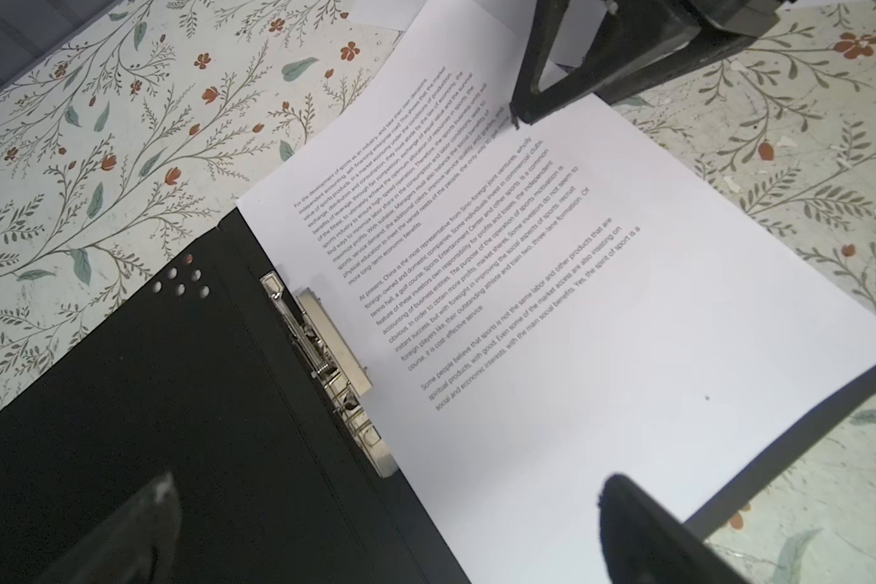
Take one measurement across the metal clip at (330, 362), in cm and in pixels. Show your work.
Real span: about 13.4 cm
Opposite edges: (273, 272), (397, 468)
Apparent span = sqrt((397 - 273)^2 + (468 - 272)^2) = 232 px
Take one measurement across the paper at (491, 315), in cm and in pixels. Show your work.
Real span: about 22.4 cm
Opposite edges: (370, 416), (676, 161)
Apparent span = sqrt((676 - 370)^2 + (416 - 161)^2) = 398 px
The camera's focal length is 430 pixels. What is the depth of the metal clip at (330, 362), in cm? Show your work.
Distance from the camera = focal length * real span / apparent span = 430 * 13.4 / 232 = 24.8 cm
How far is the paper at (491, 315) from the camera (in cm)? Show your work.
Distance from the camera = focal length * real span / apparent span = 430 * 22.4 / 398 = 24.2 cm
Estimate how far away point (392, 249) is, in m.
0.275
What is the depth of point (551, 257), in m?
0.248
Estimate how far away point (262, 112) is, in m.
0.347
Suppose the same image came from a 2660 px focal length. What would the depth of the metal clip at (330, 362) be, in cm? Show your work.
Distance from the camera = focal length * real span / apparent span = 2660 * 13.4 / 232 = 153.6 cm
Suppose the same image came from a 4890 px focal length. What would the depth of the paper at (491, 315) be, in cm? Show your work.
Distance from the camera = focal length * real span / apparent span = 4890 * 22.4 / 398 = 275.2 cm
